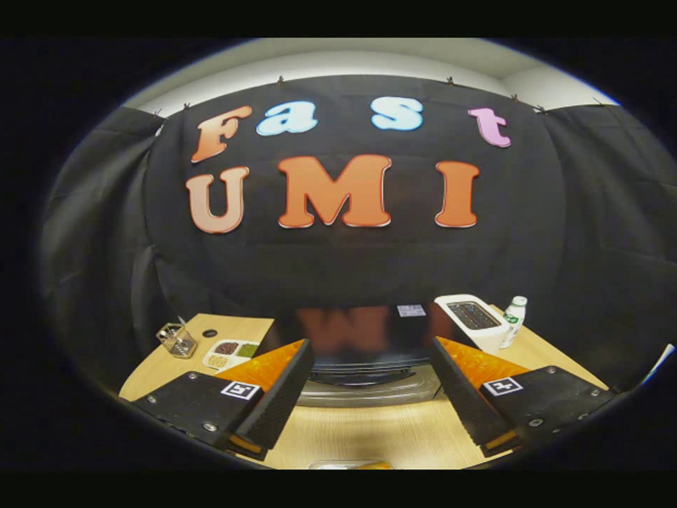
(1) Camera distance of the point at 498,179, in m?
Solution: 0.651m or so.
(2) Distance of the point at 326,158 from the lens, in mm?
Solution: Roughly 694mm from the viewpoint.
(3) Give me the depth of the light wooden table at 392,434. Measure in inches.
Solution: The light wooden table at 392,434 sits about 10.9in away.
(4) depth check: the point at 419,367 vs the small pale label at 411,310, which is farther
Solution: The small pale label at 411,310 is further.
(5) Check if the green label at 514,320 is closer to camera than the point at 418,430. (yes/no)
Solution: no
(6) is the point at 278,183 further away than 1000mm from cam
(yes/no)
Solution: no
